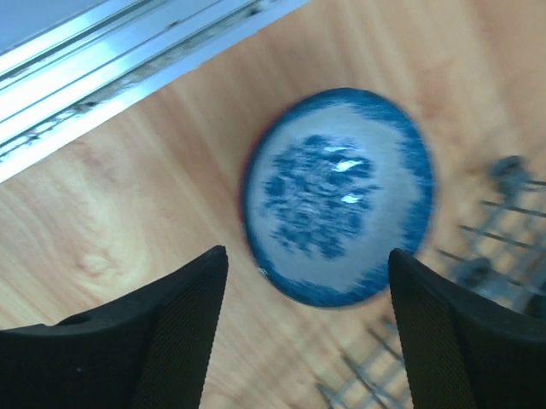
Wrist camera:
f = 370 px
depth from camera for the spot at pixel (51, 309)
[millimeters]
236 mm
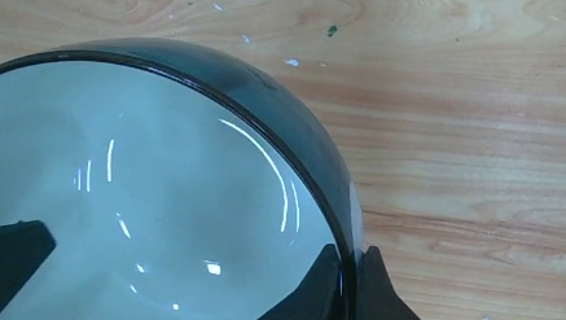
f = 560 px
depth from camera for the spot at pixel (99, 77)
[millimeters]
158 mm
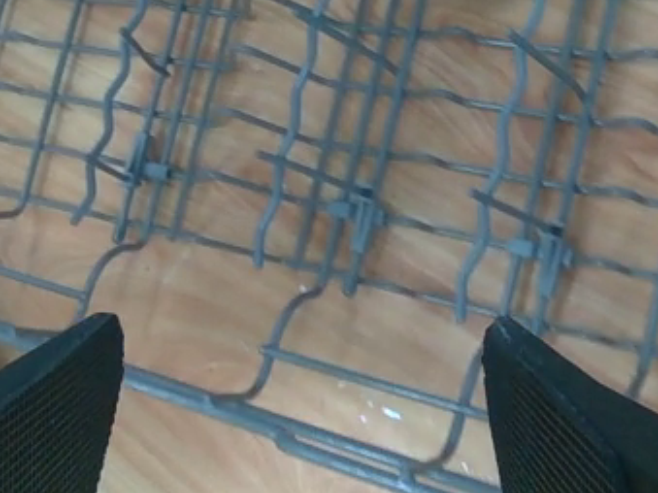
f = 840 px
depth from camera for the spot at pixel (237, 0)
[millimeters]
425 mm
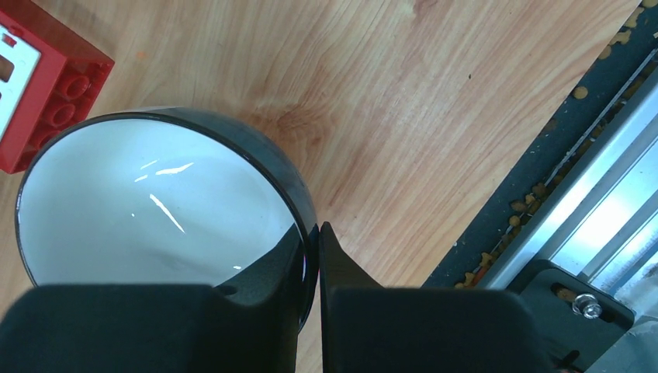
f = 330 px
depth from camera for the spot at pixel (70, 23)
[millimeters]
161 mm
